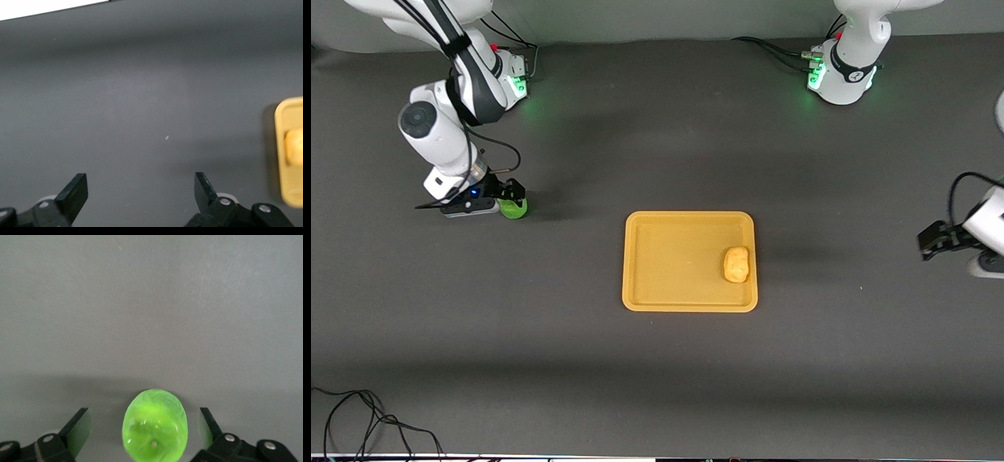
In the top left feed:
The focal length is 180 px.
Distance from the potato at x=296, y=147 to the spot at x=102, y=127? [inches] 19.0 inches
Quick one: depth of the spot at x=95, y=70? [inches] 20.0 inches
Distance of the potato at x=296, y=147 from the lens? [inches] 16.5 inches
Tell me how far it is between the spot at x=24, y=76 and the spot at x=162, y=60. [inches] 15.8 inches
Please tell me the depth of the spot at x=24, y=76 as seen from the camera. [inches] 20.8 inches
